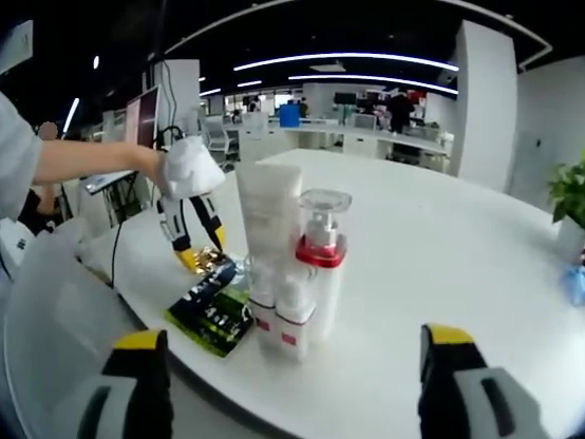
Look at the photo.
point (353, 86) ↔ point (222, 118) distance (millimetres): 3497
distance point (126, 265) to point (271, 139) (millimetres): 2700
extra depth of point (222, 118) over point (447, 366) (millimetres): 3063
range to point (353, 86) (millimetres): 4671
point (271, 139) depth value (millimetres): 2783
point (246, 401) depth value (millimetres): 155
